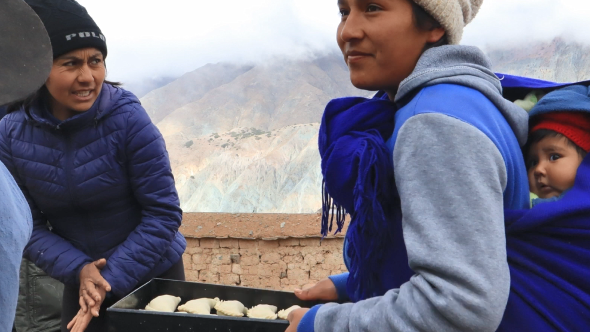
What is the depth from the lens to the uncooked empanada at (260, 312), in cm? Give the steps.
Opposite edges: (246, 312), (277, 314)
True span across the view ~ 11.2 cm
Span in pixels = sqrt((277 - 246)**2 + (314 - 312)**2) = 31 px
Focal length ~ 550 px
Depth = focal length * true span / span in pixels = 550 * 11.2 / 31 = 198.7 cm
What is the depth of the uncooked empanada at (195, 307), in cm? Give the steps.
Opposite edges: (178, 306), (214, 306)
True span across the view ~ 13.8 cm
Span in pixels = 214 - 178 = 36 px
Depth = focal length * true span / span in pixels = 550 * 13.8 / 36 = 210.8 cm
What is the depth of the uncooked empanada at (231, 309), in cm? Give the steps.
Opposite edges: (214, 307), (247, 309)
True span across the view ~ 12.7 cm
Span in pixels = sqrt((247 - 214)**2 + (309 - 307)**2) = 33 px
Depth = focal length * true span / span in pixels = 550 * 12.7 / 33 = 211.7 cm
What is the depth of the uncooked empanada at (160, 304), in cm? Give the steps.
Opposite edges: (145, 309), (180, 298)
True span across the view ~ 14.3 cm
Span in pixels = sqrt((180 - 145)**2 + (309 - 298)**2) = 37 px
Depth = focal length * true span / span in pixels = 550 * 14.3 / 37 = 212.6 cm
